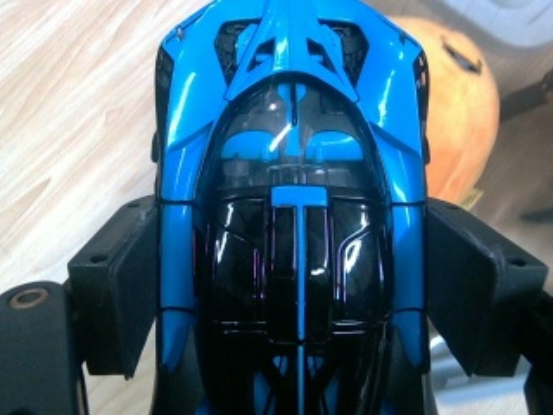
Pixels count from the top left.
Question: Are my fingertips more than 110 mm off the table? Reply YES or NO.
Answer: YES

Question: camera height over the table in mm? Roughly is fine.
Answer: about 283 mm

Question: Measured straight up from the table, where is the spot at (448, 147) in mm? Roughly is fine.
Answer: about 93 mm

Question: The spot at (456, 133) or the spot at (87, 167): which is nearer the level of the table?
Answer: the spot at (87, 167)

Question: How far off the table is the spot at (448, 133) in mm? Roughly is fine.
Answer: about 97 mm

